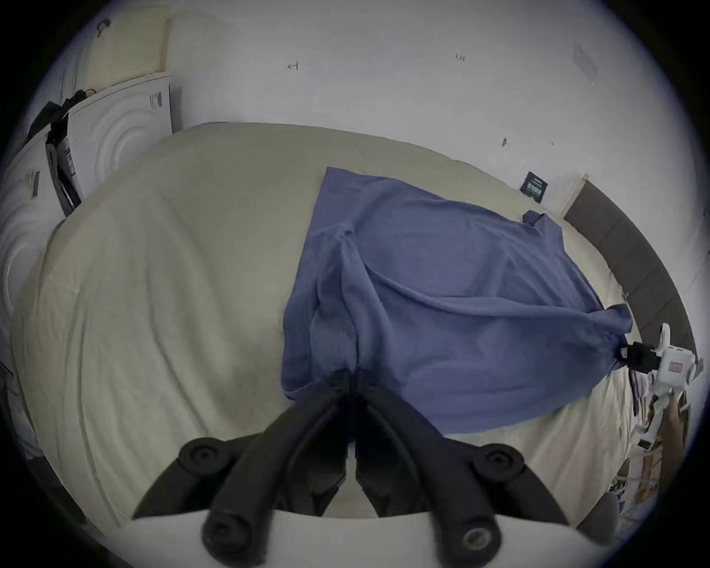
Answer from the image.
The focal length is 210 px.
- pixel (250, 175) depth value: 28.6 cm.
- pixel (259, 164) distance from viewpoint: 32.2 cm.
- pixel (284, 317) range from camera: 15.5 cm.
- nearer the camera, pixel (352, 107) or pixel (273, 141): Pixel (273, 141).
